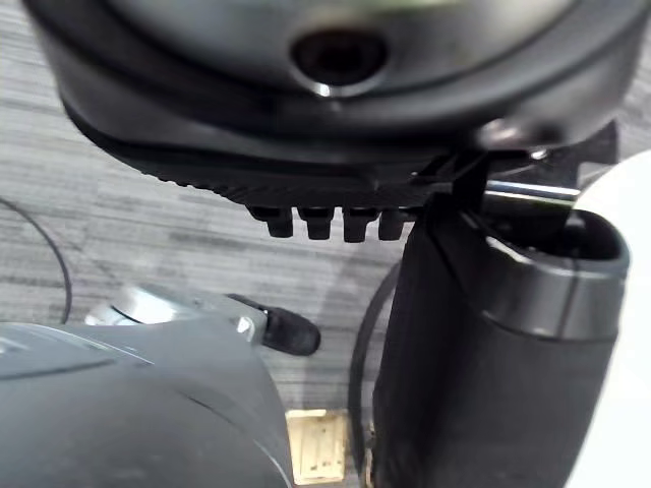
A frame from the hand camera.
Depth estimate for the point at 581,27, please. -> ~1.4 inches.
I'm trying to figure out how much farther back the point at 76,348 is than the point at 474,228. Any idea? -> ~2.8 inches.
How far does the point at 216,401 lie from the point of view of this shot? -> ~4.9 inches.
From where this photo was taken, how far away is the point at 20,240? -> ~19.3 inches.
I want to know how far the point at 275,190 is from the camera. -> ~2.8 inches.
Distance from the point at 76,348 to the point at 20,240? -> ~22.3 inches.
